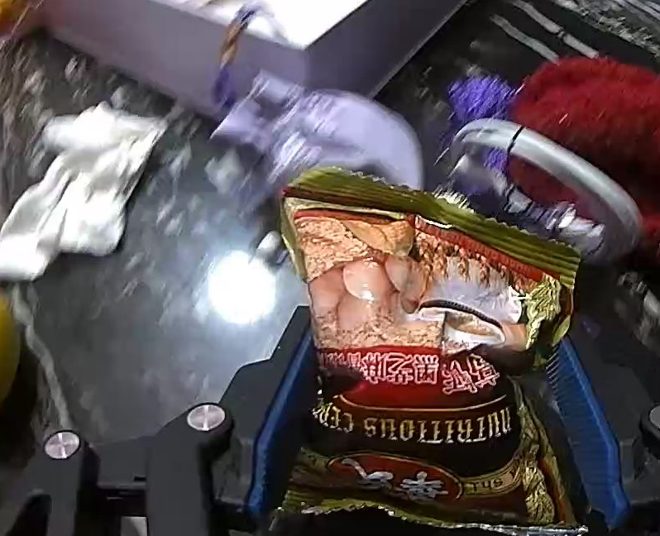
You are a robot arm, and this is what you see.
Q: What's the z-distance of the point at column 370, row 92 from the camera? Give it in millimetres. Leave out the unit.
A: 227
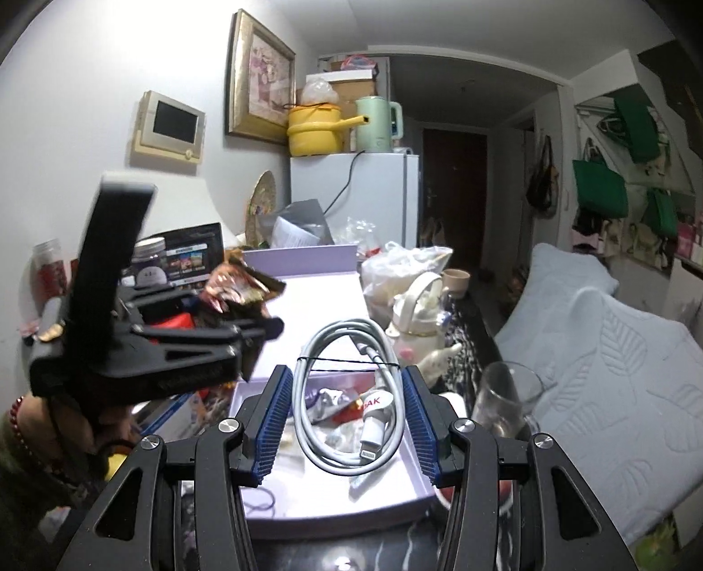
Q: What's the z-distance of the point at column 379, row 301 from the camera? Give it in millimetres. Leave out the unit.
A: 521
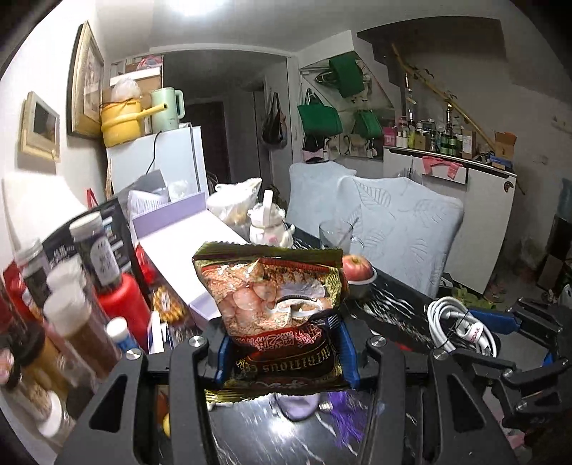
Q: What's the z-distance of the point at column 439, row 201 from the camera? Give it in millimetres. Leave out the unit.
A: 524
